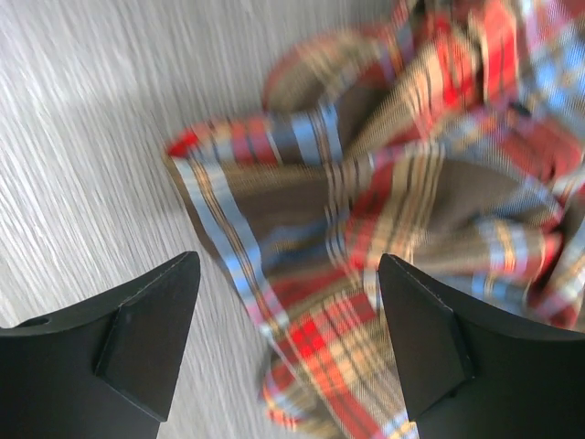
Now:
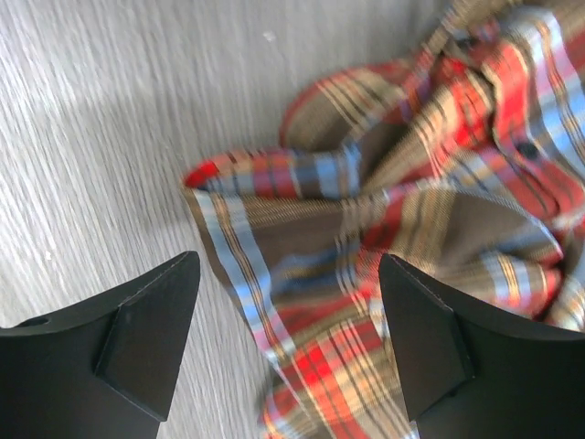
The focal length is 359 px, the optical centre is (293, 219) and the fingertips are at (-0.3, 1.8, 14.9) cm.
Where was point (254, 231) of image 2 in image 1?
[237, 200]
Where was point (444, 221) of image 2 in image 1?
[434, 187]
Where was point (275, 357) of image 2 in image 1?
[269, 331]
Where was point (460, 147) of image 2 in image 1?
[447, 108]
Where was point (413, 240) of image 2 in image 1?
[403, 206]
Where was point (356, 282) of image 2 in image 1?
[347, 251]
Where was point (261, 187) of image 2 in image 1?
[240, 152]
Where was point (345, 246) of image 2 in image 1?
[335, 215]
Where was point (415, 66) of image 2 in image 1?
[394, 20]
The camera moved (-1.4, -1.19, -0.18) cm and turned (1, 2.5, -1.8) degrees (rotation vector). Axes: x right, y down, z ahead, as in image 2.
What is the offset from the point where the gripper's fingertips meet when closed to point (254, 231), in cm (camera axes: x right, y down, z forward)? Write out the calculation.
In image 1: (237, 200)
Lens distortion: small
Corrected for the turn = (237, 200) rotated by (-1, -2.5, 1.8) degrees = (221, 204)
Shift in x = 221 - 254 = -33 px
Pixels from centre = 221 - 293 = -72 px
Depth = (focal length · move right - pixels from centre · move ahead) / shift = (359 · (-1.4) - (-72) · (-0.18)) / (-33) = (-502.6 - 12.96) / (-33) = -515.56 / (-33) = 15.6 cm
Right of the camera = (x - centre x) · depth / focal length = (254 - 293) · 15.6 / 359 = -1.7 cm
Down from the camera = (y - centre y) · depth / focal length = (231 - 219) · 15.6 / 359 = 0.5 cm
Offset = (right, down, depth) - fingertips = (-1.7, 0.5, 15.6) - (-0.3, 1.8, 14.9) = (-1.4, -1.3, 0.7) cm
Between the fingers? maybe
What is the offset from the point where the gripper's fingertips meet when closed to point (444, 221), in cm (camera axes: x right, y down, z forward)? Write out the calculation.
In image 1: (434, 187)
Lens distortion: small
Corrected for the turn = (434, 187) rotated by (-1, -2.5, 1.8) degrees = (417, 198)
Shift in x = 417 - 444 = -27 px
Pixels from centre = 417 - 293 = 124 px
Depth = (focal length · move right - pixels from centre · move ahead) / shift = (359 · (-1.4) - 124 · (-0.18)) / (-27) = (-502.6 - (-22.32)) / (-27) = -480.28 / (-27) = 17.8 cm
Right of the camera = (x - centre x) · depth / focal length = (444 - 293) · 17.8 / 359 = 7.5 cm
Down from the camera = (y - centre y) · depth / focal length = (221 - 219) · 17.8 / 359 = 0.1 cm
Offset = (right, down, depth) - fingertips = (7.5, 0.1, 17.8) - (-0.3, 1.8, 14.9) = (7.8, -1.7, 2.9) cm
Between the fingers? no
